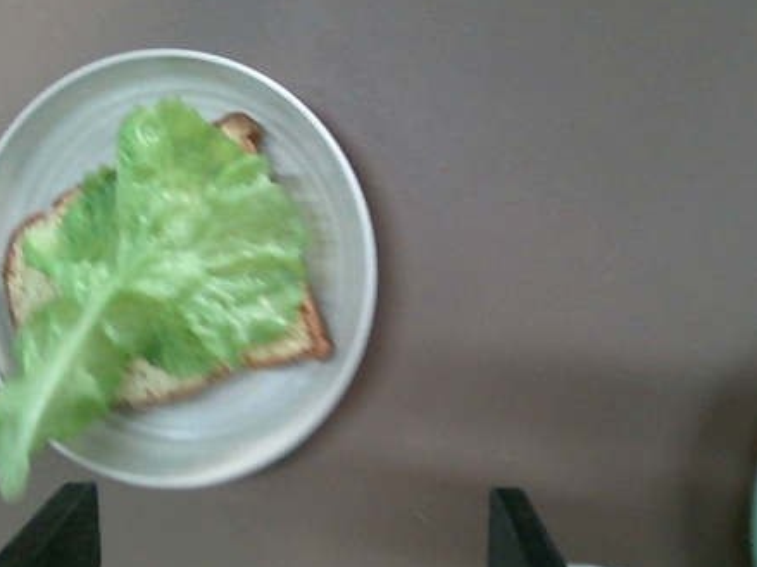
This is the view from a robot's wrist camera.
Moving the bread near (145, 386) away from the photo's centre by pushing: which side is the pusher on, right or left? right
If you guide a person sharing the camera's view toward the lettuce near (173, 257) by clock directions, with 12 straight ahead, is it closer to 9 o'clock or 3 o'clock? 9 o'clock
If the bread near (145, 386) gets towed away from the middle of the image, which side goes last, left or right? right
